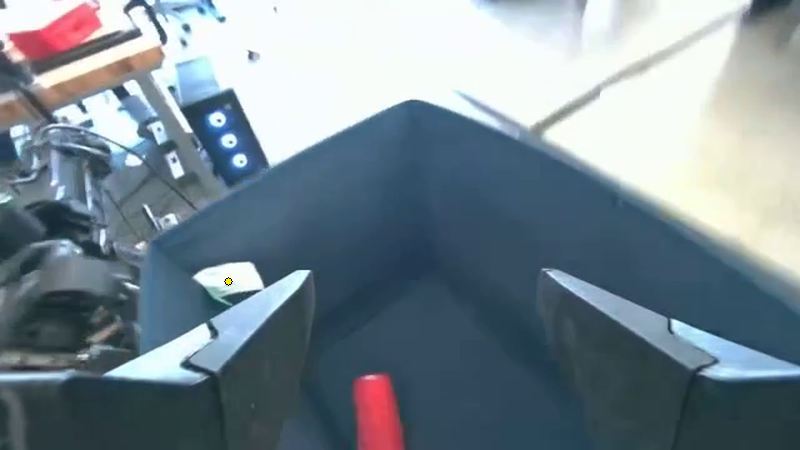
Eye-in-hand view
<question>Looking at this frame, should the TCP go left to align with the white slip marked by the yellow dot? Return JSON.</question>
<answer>{"answer": true}</answer>
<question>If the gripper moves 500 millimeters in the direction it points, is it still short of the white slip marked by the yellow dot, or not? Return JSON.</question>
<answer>{"answer": false}</answer>
